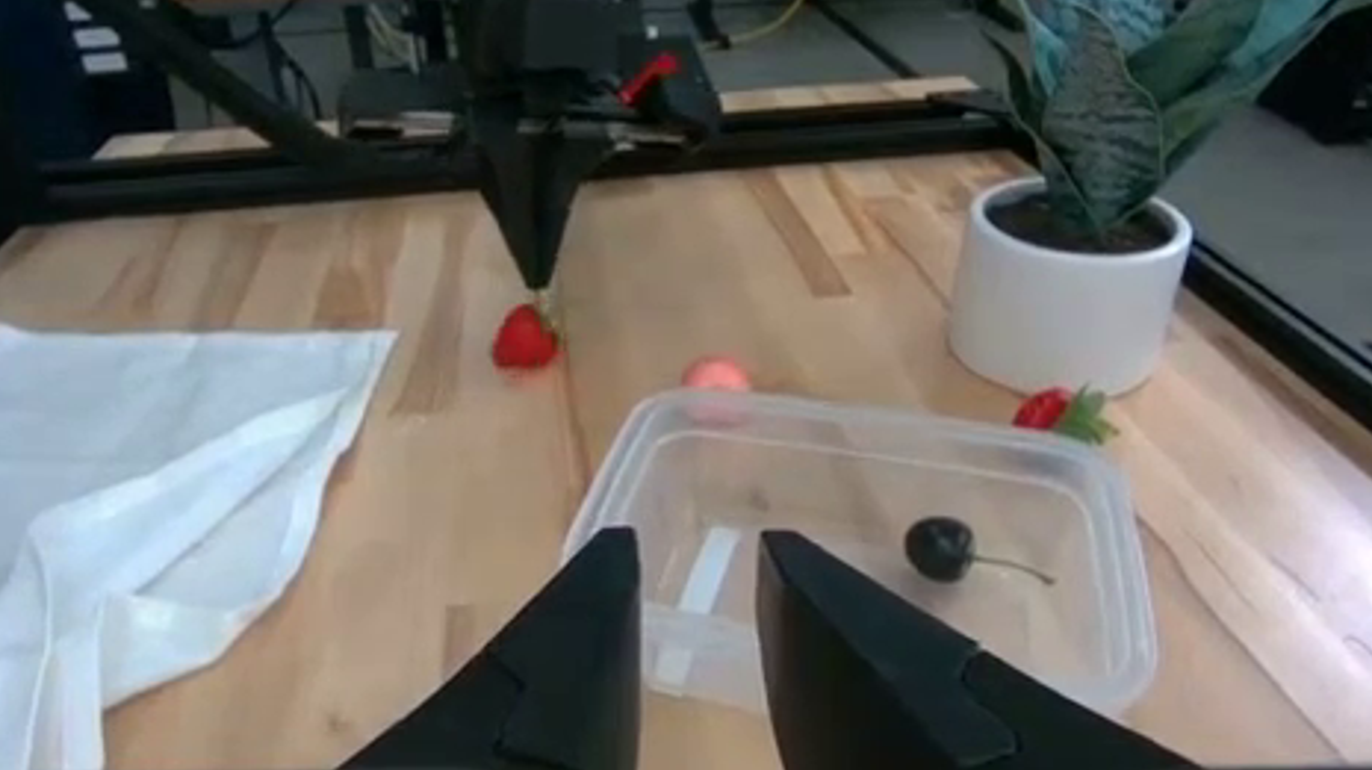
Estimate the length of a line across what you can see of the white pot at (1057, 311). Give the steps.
Physical size ≈ 9.6 cm
Opposite edges: (956, 271), (1170, 311)
Size in pixels = √((1170 - 956)² + (311 - 271)²) = 218 px
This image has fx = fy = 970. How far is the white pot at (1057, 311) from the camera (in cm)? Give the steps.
Distance from the camera = focal length × physical size / size in pixels = 970 × 9.6 / 218 = 42.7 cm
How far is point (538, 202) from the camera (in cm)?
44.4
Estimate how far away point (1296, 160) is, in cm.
313.8
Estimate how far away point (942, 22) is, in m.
4.51
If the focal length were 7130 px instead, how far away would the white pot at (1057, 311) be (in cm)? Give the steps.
Distance from the camera = focal length × physical size / size in pixels = 7130 × 9.6 / 218 = 314.0 cm
